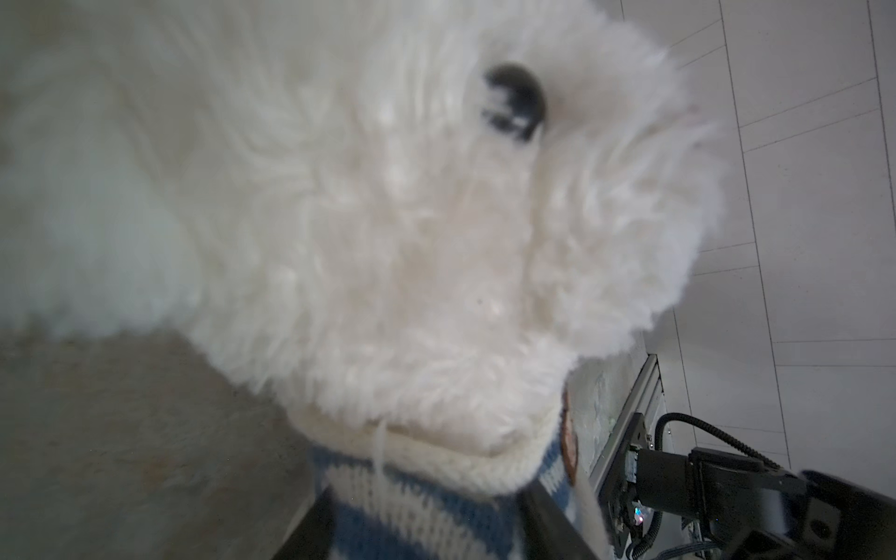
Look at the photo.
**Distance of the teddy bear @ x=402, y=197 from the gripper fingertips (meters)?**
Looks like 0.077 m.

